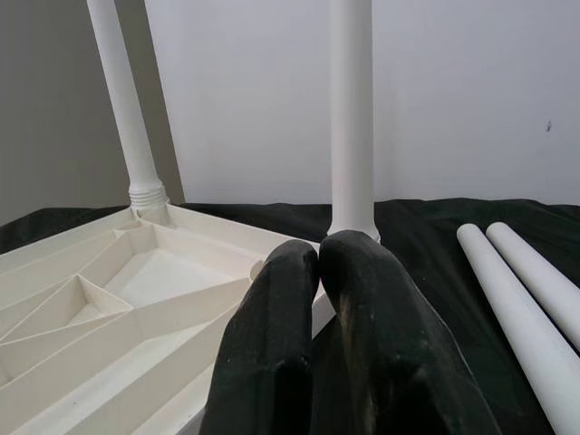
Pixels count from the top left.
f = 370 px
The spot at pixel (107, 384) is how far from the camera, in centimetres?
Answer: About 23.3cm.
How far is the black cloth near (426, 235) from me, looking through this camera, in centimetres?
Answer: Close to 39.7cm.
Find out if the pale wall near (471, 91) is farther than 18cm from the camera
Return a boolean.
Answer: true
What's farther from the viewpoint: the spot at pixel (401, 13) or the spot at pixel (275, 271)?
Answer: The spot at pixel (401, 13) is deeper.
